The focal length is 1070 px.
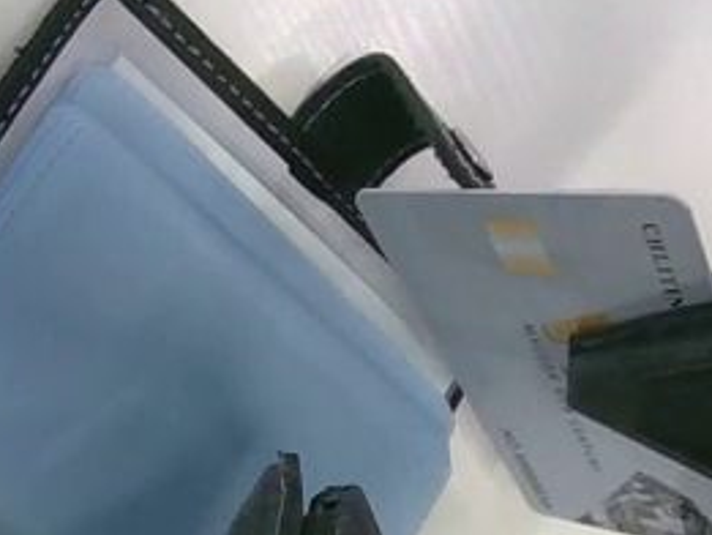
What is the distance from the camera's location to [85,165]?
0.499 feet

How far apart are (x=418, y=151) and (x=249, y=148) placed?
3.2 cm

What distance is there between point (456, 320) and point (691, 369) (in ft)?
0.160

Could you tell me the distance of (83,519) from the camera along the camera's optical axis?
0.150 meters

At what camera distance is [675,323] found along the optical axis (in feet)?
0.477

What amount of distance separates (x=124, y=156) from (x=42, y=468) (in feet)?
0.150

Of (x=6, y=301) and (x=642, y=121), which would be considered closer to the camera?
(x=6, y=301)

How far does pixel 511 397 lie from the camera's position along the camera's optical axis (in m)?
0.187

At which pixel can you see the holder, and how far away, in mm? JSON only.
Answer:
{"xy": [375, 126], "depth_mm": 184}

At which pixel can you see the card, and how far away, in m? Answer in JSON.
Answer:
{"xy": [544, 364], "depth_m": 0.174}

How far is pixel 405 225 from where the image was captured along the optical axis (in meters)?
0.169

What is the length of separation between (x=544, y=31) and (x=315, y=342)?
8.9 centimetres

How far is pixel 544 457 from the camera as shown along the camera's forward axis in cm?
19.5

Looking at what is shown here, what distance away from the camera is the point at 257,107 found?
0.177 meters

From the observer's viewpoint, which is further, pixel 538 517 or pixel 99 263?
pixel 538 517

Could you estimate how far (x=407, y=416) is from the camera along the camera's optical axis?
0.190 m

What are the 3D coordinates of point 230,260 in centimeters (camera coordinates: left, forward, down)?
(1.9, 16.7, -0.1)

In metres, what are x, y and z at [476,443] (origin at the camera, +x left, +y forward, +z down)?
(-0.025, 0.218, 0.036)

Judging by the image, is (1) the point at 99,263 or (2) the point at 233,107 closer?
(1) the point at 99,263
